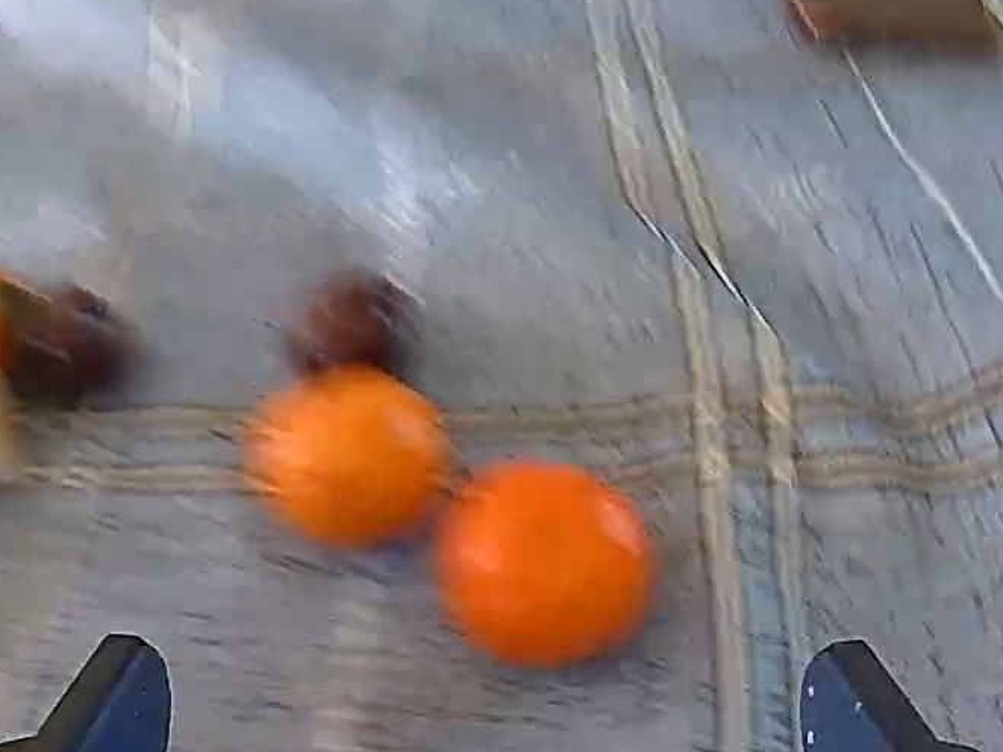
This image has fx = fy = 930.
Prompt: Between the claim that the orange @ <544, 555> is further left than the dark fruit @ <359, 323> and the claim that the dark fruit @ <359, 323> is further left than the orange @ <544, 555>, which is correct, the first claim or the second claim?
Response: The second claim

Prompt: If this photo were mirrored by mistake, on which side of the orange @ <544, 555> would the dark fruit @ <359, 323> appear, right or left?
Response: Right

